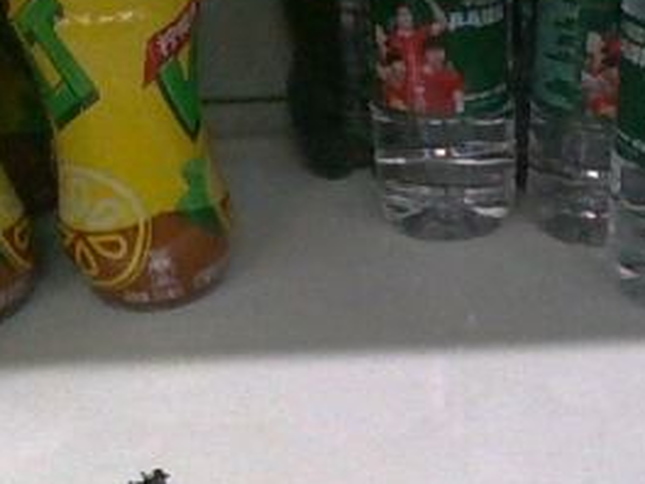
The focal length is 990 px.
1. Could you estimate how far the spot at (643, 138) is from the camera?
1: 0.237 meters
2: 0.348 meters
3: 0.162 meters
2: 0.348 meters
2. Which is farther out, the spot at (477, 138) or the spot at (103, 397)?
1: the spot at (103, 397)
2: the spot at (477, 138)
2: the spot at (477, 138)
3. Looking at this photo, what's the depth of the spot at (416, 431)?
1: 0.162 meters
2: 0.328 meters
2: 0.328 meters
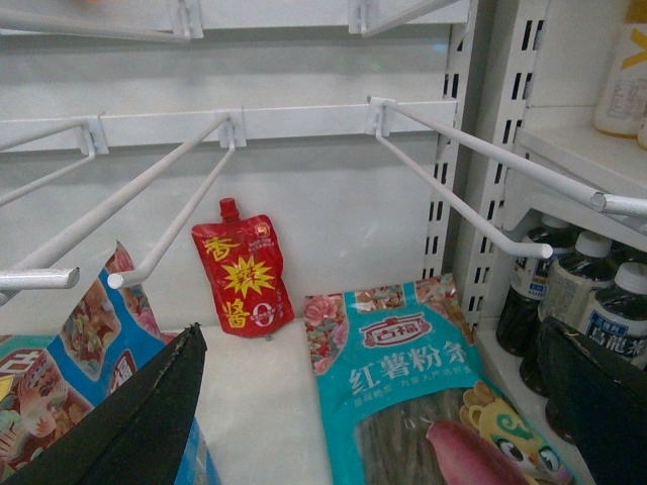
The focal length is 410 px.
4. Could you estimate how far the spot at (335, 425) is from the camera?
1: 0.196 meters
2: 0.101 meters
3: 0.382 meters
3: 0.382 meters
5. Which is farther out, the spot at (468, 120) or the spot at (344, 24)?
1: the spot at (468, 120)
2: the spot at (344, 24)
1: the spot at (468, 120)
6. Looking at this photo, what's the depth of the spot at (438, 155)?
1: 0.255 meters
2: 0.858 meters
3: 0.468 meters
3: 0.468 meters
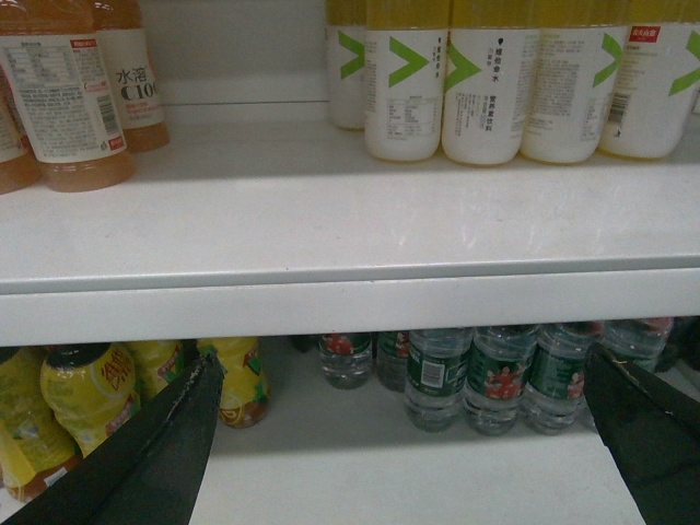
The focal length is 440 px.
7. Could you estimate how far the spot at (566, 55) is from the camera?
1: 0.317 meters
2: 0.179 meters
1: 0.317 meters
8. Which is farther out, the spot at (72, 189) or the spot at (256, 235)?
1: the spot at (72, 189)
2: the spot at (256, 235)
1: the spot at (72, 189)
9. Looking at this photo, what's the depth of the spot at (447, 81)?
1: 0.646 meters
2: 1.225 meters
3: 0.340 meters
3: 0.340 meters
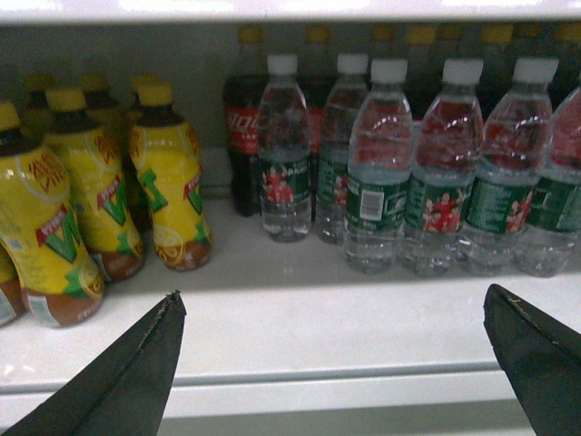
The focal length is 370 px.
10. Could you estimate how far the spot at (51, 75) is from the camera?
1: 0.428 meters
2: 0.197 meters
1: 0.428 meters
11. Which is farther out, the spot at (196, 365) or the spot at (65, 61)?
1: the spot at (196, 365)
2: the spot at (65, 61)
2: the spot at (65, 61)
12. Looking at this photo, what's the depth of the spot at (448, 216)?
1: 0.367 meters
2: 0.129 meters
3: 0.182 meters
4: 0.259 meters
1: 0.367 meters
